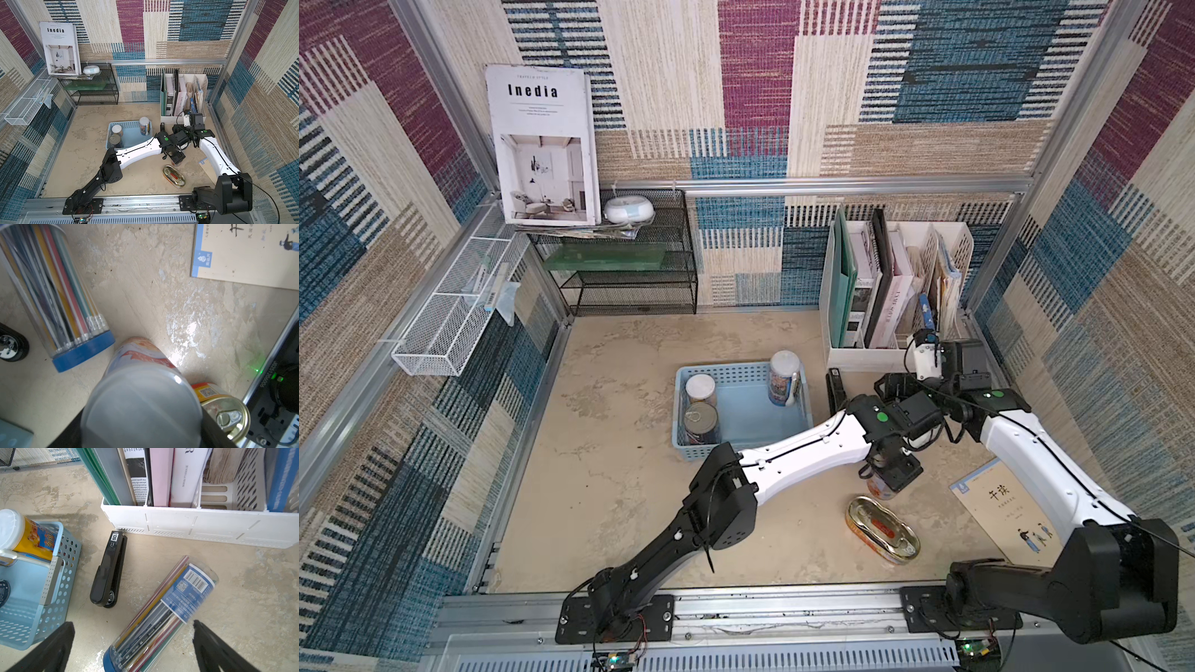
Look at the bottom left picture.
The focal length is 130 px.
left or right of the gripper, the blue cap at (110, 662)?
Left.

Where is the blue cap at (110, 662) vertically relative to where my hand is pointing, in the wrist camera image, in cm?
Down: 12.1 centimeters.

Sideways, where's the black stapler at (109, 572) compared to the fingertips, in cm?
Left: 4.5 centimeters.

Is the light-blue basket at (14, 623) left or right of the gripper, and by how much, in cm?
Left: 27.2 centimeters.

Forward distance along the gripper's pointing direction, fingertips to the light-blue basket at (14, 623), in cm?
13.0 centimeters.

